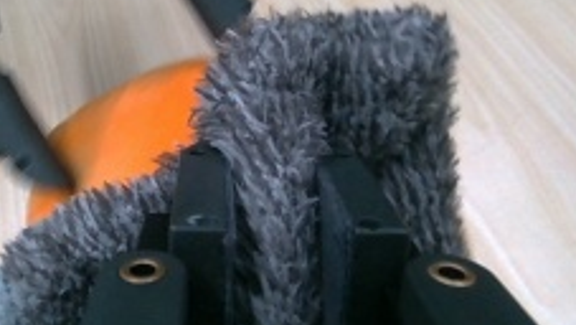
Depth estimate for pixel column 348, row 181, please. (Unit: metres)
0.082 m from the camera.

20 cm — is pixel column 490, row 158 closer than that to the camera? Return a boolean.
False

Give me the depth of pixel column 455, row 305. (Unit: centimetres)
It's 6.5 cm away.

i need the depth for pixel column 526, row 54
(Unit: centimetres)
31.5 cm from the camera.

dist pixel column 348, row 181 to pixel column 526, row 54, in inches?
I'd say 10.6 in.

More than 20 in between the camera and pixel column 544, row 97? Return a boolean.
False

